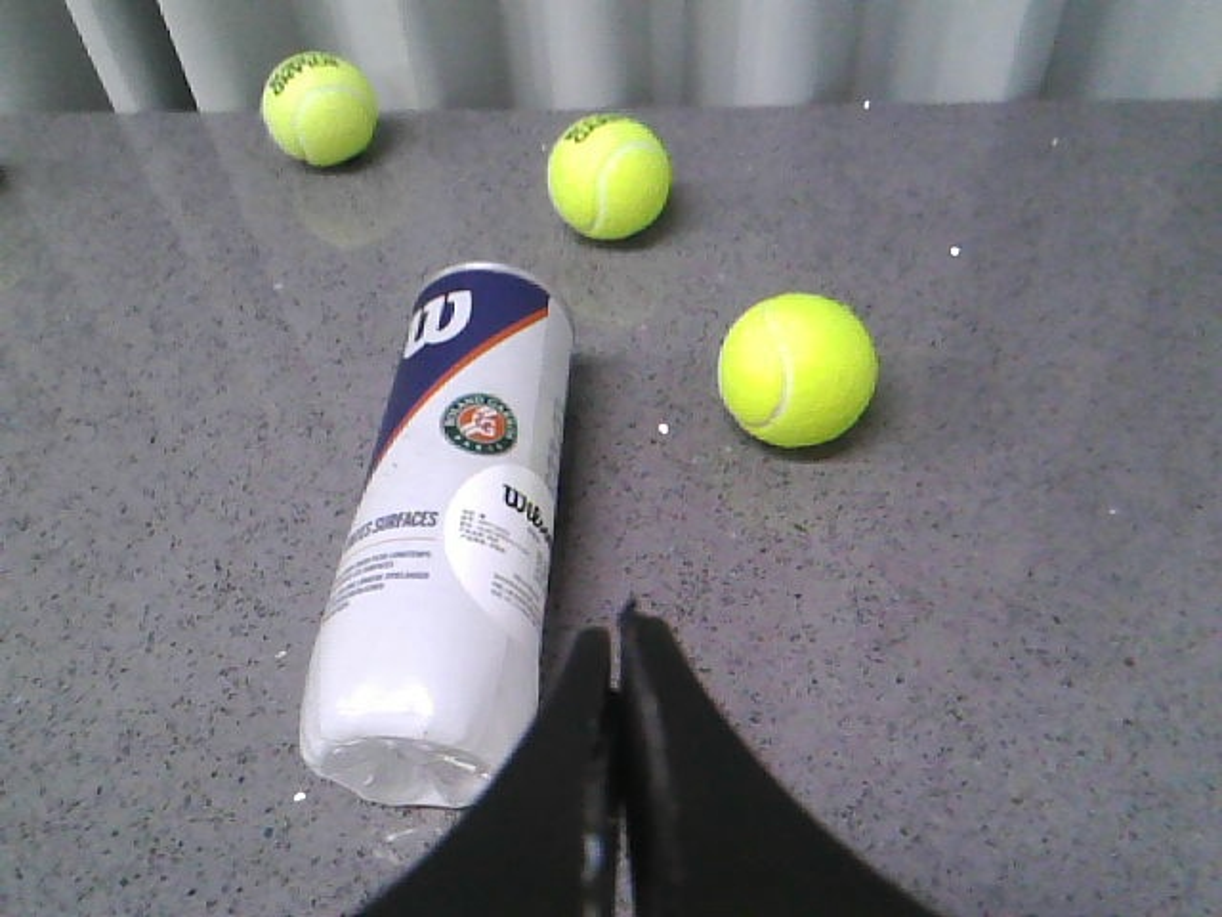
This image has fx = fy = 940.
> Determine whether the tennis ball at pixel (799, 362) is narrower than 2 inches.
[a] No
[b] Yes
[a] No
